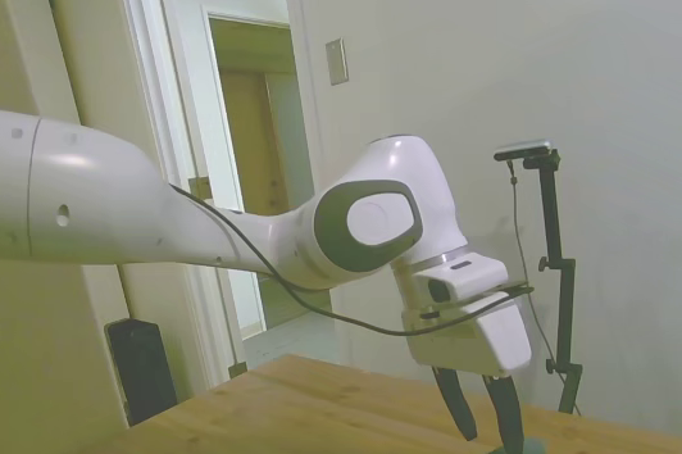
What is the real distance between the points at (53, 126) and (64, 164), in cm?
3.6
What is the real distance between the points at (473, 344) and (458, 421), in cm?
14.9
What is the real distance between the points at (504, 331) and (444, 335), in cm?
9.2
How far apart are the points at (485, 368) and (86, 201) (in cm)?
36.7
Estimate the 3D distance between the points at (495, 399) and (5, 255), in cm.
43.8
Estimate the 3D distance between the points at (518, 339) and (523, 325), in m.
0.015
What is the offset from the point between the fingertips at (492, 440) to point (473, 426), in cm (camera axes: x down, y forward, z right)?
-0.6, 3.8, -1.3
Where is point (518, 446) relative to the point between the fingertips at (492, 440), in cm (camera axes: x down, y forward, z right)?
-0.6, -4.5, 1.4
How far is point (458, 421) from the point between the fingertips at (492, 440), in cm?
5.0
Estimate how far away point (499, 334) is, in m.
0.457
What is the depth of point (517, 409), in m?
0.509
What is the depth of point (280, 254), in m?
0.544
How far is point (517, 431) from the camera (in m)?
0.513
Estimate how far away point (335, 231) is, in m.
0.450
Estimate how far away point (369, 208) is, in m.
0.459
